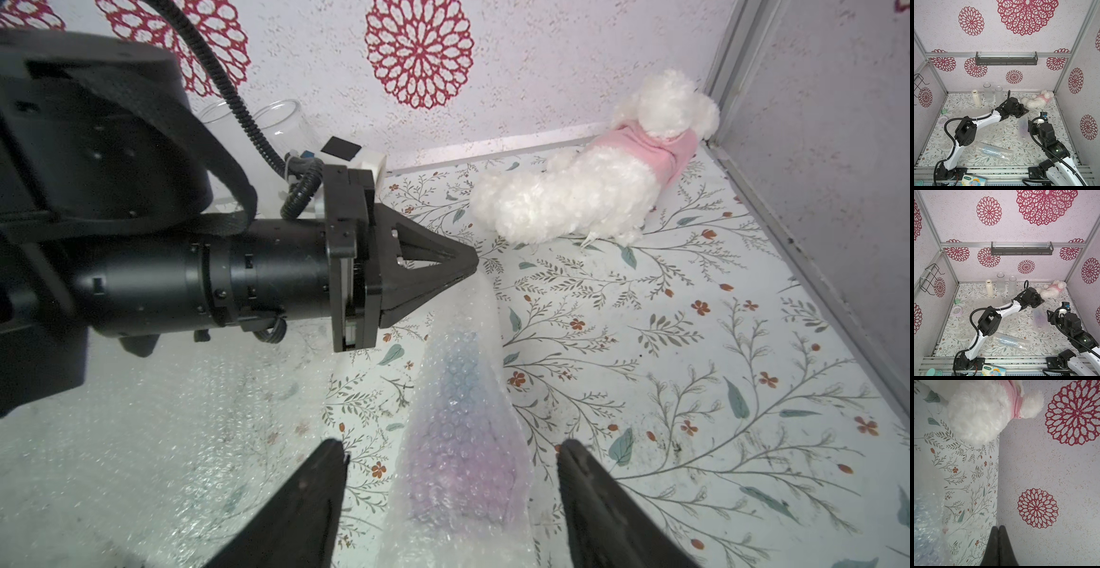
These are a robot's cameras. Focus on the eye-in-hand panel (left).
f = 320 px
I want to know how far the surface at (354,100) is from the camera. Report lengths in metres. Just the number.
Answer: 0.566
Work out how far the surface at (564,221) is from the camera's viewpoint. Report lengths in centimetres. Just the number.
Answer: 32.5
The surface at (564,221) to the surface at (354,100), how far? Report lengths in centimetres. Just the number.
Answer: 44.7
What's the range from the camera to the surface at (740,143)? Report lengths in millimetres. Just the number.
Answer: 495
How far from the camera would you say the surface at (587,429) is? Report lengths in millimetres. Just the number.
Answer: 300
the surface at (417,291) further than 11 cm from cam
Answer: Yes
